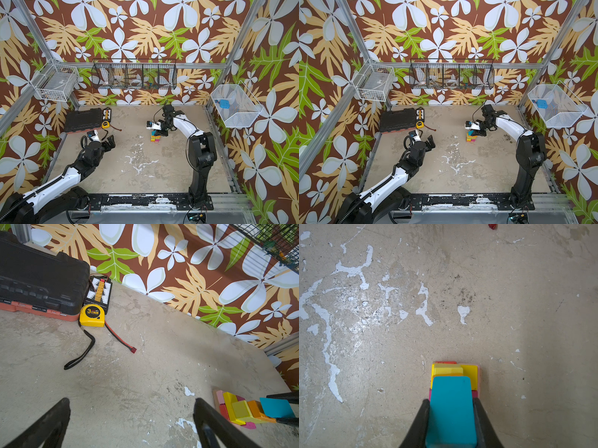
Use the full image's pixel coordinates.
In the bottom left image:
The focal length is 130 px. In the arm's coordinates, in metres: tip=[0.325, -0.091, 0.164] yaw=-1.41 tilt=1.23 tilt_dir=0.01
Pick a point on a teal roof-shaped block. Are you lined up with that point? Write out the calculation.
Teal roof-shaped block: at (276, 407)
Spot straight below the gripper: (93, 432)
Error right in the picture ≈ 0.305 m
Error up in the picture ≈ 0.033 m
Picture right, in the arm's axes = (cos(yaw), sin(yaw)) = (cos(-1.41), sin(-1.41)) = (0.160, -0.987)
Picture up, in the arm's axes = (-sin(yaw), cos(yaw)) = (0.987, 0.160)
Move = error right × picture right + error up × picture up = 0.305 × (0.160, -0.987) + 0.033 × (0.987, 0.160) = (0.081, -0.296) m
New position = tip + move = (0.325, -0.091) + (0.081, -0.296) = (0.406, -0.387) m
Length of the move = √(0.081² + (-0.296)²) = 0.307 m
Lined up (within 0.02 m)? 0.307 ≥ 0.02, so no
